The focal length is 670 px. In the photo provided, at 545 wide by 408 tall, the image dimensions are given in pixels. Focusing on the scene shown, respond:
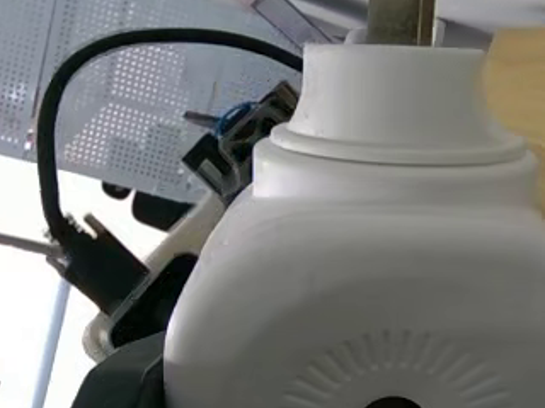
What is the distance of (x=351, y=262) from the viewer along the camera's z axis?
7.2 centimetres

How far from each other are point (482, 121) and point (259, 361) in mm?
38

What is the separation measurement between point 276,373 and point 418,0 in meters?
0.05

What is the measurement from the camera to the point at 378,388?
0.08 meters

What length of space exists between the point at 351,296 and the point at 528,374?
0.02 meters

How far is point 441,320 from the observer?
0.07 meters

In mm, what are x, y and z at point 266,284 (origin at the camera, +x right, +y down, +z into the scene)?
(-1, 9, 72)

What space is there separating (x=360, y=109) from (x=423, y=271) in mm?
20

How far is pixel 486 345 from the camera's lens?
0.237ft

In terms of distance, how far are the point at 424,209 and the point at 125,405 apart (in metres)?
0.04

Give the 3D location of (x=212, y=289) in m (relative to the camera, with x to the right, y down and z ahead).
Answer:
(-0.007, 0.010, 0.074)

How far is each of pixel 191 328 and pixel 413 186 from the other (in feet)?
0.10

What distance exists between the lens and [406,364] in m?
0.07

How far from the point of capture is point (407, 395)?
0.08 meters

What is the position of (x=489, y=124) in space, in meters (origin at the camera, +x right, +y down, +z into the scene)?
(0.026, -0.009, 0.080)

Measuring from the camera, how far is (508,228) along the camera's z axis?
0.237 feet

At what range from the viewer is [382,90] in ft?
0.25

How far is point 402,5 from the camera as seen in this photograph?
8.6 centimetres
